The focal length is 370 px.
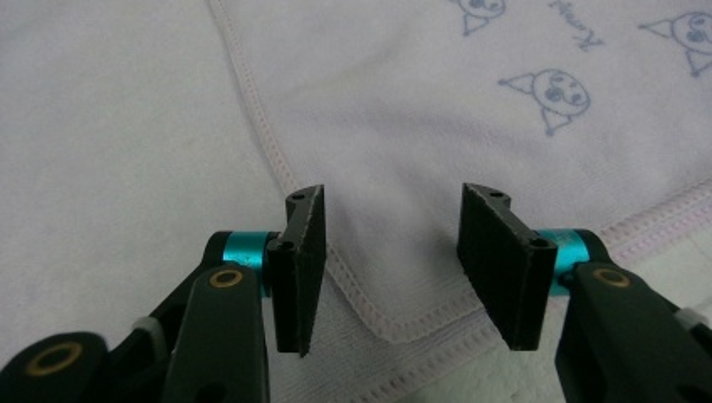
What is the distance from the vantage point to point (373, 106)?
0.148 m

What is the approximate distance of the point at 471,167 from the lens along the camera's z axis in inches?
5.45

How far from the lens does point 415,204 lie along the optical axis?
0.440 feet

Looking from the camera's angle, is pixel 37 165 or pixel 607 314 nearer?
pixel 607 314

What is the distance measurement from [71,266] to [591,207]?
0.621ft

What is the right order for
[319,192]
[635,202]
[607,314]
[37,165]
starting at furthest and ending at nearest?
[37,165] → [635,202] → [319,192] → [607,314]

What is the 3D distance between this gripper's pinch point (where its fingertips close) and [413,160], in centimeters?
3.7

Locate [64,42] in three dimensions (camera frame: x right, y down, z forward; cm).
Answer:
(-14.0, -7.6, 17.4)

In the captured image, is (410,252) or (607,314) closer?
(607,314)

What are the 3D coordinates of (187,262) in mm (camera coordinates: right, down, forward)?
(-62, 23, 133)

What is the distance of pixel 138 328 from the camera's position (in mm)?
66

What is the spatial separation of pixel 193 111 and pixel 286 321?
11.5 cm

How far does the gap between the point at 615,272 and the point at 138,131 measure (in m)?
0.169

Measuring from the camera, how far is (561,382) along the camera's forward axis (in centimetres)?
7.1

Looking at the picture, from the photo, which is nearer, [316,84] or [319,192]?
[319,192]

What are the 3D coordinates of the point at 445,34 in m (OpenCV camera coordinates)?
(0.040, -0.074, 0.161)

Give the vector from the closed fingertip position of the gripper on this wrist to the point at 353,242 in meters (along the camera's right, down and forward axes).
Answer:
(-0.010, 0.008, 0.018)

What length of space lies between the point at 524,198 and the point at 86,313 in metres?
0.162

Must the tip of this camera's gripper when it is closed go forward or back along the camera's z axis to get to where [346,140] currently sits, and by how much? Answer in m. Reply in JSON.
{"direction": "forward", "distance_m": 0.033}

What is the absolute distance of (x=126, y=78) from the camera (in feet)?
0.538

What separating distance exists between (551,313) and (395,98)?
3.72 inches

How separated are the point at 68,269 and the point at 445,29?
7.09 inches

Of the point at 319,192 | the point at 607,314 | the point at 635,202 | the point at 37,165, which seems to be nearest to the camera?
the point at 607,314

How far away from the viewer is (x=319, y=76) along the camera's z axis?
15.7 cm

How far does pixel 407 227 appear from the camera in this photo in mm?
131

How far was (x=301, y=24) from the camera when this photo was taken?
16.9 centimetres

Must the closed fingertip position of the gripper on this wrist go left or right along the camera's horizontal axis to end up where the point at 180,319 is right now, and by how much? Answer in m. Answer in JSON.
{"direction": "left", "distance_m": 0.044}
